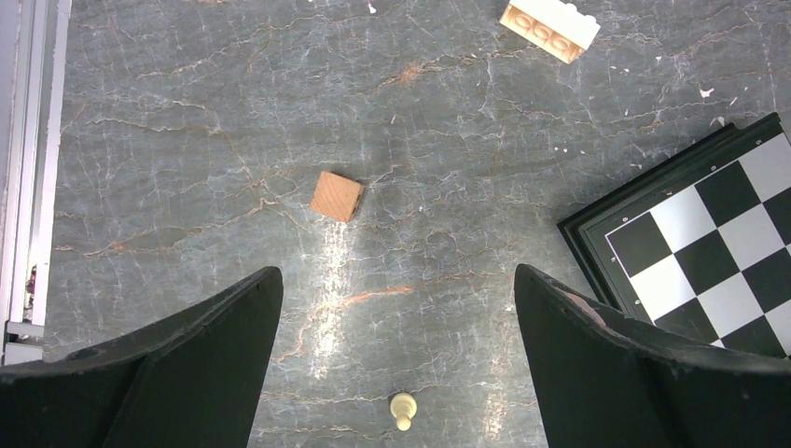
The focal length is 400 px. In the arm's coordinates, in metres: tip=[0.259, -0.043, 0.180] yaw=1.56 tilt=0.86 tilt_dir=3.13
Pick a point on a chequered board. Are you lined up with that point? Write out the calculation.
Chequered board: at (701, 249)
Going straight down, the gripper lands at: (400, 245)
Offset right in the image ≈ 0.214 m
Offset up in the image ≈ -0.004 m
Image right, in the arm's axes = (cos(yaw), sin(yaw)) = (cos(1.56), sin(1.56)) = (0.011, 1.000)
Image up, in the arm's axes = (-sin(yaw), cos(yaw)) = (-1.000, 0.011)
Move = offset right · image right + offset up · image up = 0.214 · (0.011, 1.000) + (-0.004) · (-1.000, 0.011) = (0.006, 0.214) m
New position = tip + move = (0.259, -0.043) + (0.006, 0.214) = (0.265, 0.171) m
Distance to move = √(0.006² + 0.214²) = 0.214 m
Lined up (within 0.02 m)? 0.214 ≥ 0.02, so no
